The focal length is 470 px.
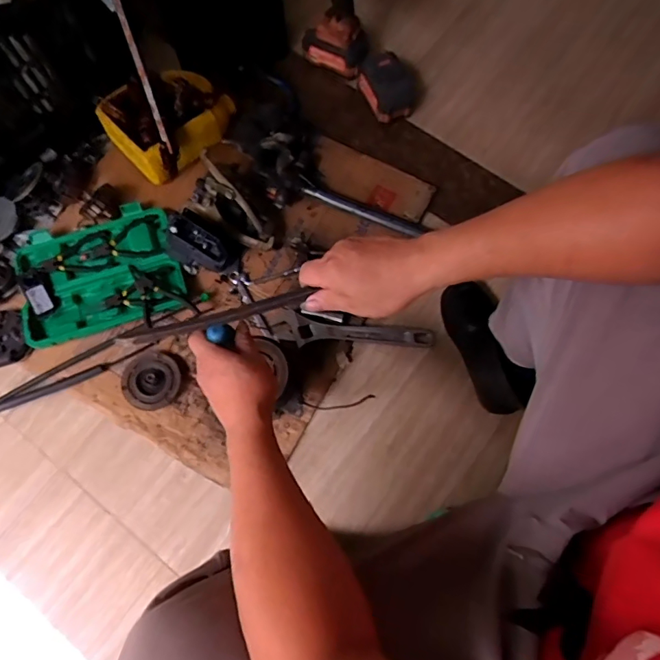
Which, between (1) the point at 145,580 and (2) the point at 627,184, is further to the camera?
(1) the point at 145,580

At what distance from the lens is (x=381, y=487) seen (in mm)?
819

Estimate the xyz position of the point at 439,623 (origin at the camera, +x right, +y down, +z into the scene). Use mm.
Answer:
(98, 264, 423)

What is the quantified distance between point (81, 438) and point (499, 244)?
0.77 metres

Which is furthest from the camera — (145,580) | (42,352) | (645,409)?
(42,352)

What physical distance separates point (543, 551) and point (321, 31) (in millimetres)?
1051

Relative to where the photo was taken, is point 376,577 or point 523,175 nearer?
point 376,577

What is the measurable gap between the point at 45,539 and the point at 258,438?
60.7cm

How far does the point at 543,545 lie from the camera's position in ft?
1.36

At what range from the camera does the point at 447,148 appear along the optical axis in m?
1.07

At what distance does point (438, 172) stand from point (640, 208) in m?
0.71

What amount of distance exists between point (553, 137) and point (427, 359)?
0.70 meters

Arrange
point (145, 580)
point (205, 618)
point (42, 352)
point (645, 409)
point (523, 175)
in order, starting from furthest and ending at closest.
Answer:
point (523, 175) → point (42, 352) → point (145, 580) → point (645, 409) → point (205, 618)

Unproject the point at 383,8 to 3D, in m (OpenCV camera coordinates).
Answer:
(0.139, -0.849, 1.274)

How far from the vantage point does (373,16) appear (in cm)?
130.3

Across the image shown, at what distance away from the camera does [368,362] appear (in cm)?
88.4

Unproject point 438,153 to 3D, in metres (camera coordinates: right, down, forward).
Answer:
(0.236, -0.387, 1.054)

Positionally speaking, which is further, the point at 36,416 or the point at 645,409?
the point at 36,416

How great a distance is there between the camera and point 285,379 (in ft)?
2.31

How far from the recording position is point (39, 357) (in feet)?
2.79

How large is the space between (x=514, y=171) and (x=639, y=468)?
96.9 centimetres

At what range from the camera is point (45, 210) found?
36.63 inches

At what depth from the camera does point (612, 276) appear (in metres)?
0.40
